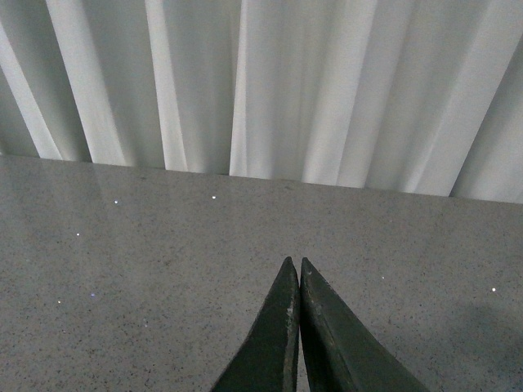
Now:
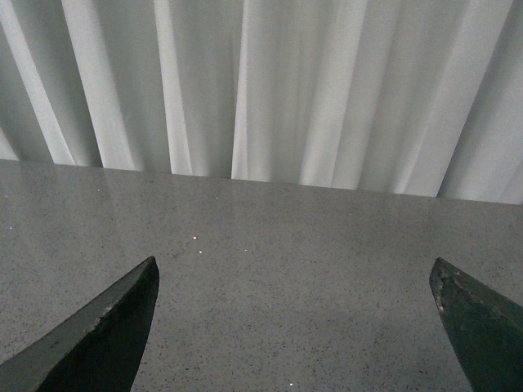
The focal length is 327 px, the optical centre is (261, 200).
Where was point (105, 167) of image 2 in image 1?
[94, 161]
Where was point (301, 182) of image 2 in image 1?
[305, 179]
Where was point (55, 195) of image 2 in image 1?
[39, 193]
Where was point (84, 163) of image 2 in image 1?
[72, 158]
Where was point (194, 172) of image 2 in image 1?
[189, 168]
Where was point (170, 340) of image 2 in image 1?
[159, 364]
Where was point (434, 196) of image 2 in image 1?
[446, 195]
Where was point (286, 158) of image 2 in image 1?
[288, 153]
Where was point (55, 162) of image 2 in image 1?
[40, 156]
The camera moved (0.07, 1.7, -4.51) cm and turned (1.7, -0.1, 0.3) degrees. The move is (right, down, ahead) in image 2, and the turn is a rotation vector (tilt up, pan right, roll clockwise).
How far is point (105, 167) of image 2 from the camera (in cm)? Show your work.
Match in image 1: (94, 161)
Lens distortion: small
Corrected for the turn = (94, 161) rotated by (-1.7, 0.1, -0.3) degrees = (95, 172)
Shift in x = 95 - 105 = -10 px
Pixels from centre = 95 - 261 = -166 px
Depth = (focal length * move right - pixels from centre * move ahead) / shift = (327 * 0.07 - (-166) * (-4.51)) / (-10) = (22.89 - 748.66) / (-10) = -725.77 / (-10) = 72.6 cm
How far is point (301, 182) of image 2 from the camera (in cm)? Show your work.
Match in image 1: (305, 179)
Lens distortion: small
Corrected for the turn = (305, 179) rotated by (-1.7, 0.1, -0.3) degrees = (305, 188)
Shift in y = 188 - 182 = 6 px, too small to triangulate
Estimated depth ~ 70.8 cm
